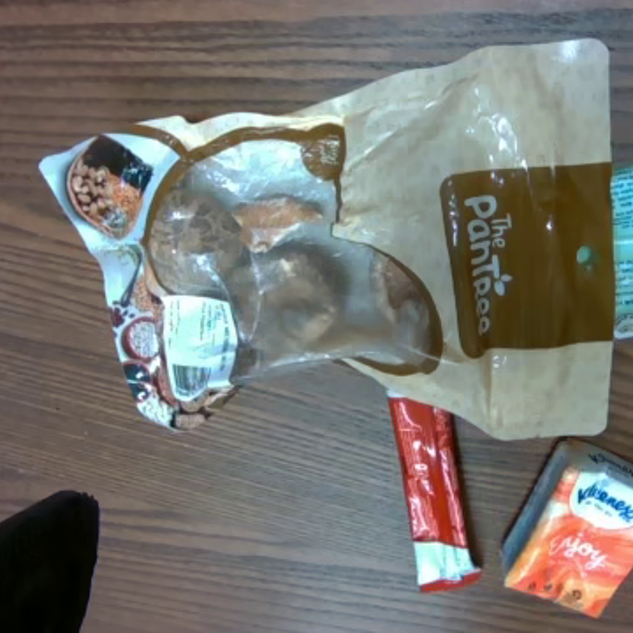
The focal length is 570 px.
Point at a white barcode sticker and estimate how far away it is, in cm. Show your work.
Pixel: (197, 331)
Edges: (199, 298), (199, 394)
Size in pixels = 394 - 298 = 96 px
Real size ~ 4.3 cm
Depth = focal length * real size / size in pixels = 570 * 4.3 / 96 = 25.5 cm
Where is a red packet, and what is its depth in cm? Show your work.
Pixel: (447, 570)
Edges: (406, 495), (458, 486)
Size in pixels = sqrt((458 - 406)**2 + (495 - 486)**2) = 53 px
Real size ~ 2.7 cm
Depth = focal length * real size / size in pixels = 570 * 2.7 / 53 = 29.0 cm
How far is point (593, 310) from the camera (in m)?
0.219
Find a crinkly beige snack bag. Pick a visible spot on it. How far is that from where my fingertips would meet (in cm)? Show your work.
Where the fingertips would meet: at (373, 524), depth ~ 9.5 cm
Crinkly beige snack bag: at (370, 231), depth ~ 22.8 cm
Ahead = object depth - fingertip depth = 22.8 - 9.5 = 13.3 cm
Right of the fingertips ~ -0.2 cm
Down from the fingertips ~ -6.8 cm
Distance = sqrt(ahead**2 + right**2 + down**2) = sqrt(13.3**2 + (-0.2)**2 + (-6.8)**2) = 14.9 cm
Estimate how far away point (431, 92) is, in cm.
21.1
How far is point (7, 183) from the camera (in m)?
0.277
